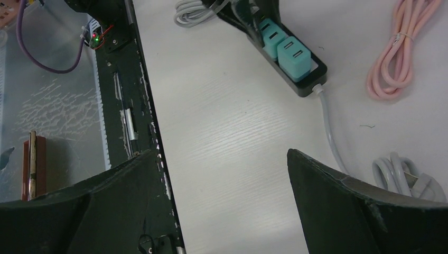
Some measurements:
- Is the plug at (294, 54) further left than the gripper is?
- no
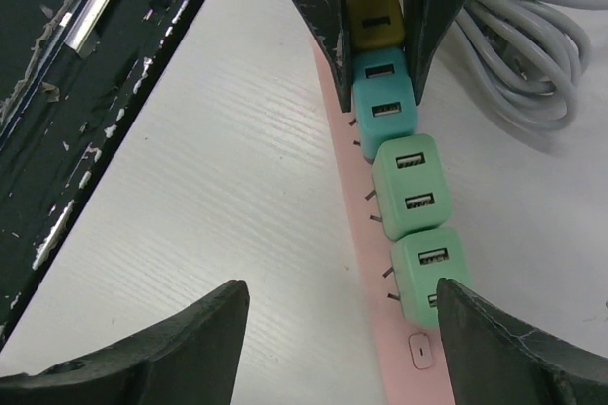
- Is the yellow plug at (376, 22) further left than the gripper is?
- no
